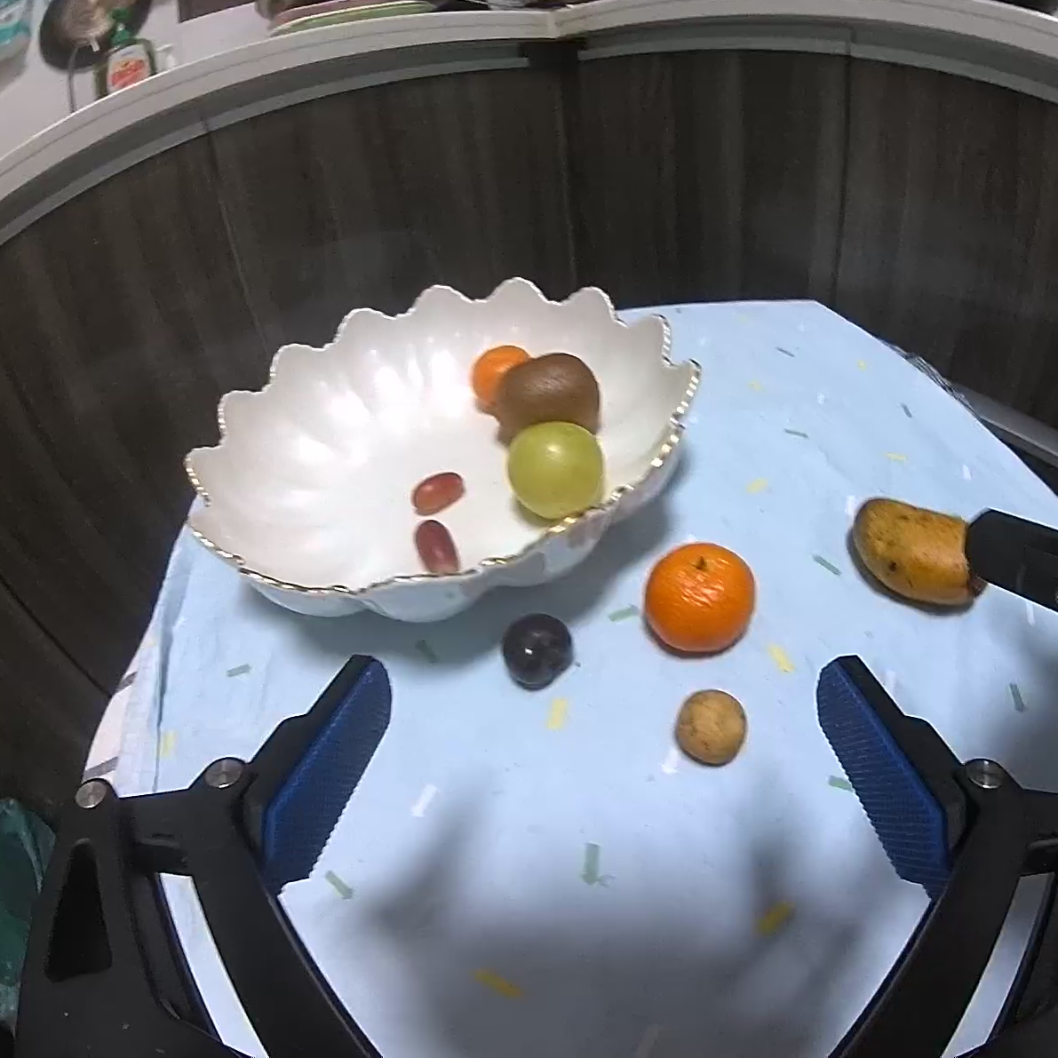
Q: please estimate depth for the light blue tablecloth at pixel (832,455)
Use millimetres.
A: Depth: 314 mm.
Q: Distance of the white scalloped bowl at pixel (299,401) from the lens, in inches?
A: Roughly 12.7 in.
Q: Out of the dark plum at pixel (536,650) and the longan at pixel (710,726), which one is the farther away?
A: Farther: the dark plum
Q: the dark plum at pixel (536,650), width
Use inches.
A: Something like 1.1 in.
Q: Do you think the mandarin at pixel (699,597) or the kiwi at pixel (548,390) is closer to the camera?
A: The mandarin is closest.
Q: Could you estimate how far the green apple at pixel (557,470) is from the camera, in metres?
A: It's about 0.252 m away.
